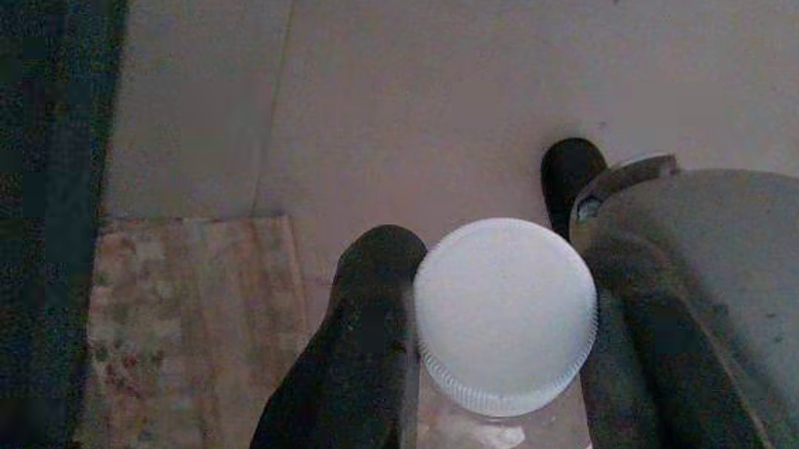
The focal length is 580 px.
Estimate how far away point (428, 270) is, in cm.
8.7
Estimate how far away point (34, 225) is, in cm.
63.9
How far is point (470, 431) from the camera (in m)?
0.10
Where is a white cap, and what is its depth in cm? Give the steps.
Pixel: (503, 290)
Edges: (500, 220), (513, 416)
Apparent size = √((513 - 500)² + (416 - 220)²) = 196 px
Physical size ≈ 3.0 cm
Distance from the camera = focal length · physical size / apparent size = 580 · 3.0 / 196 = 8.9 cm
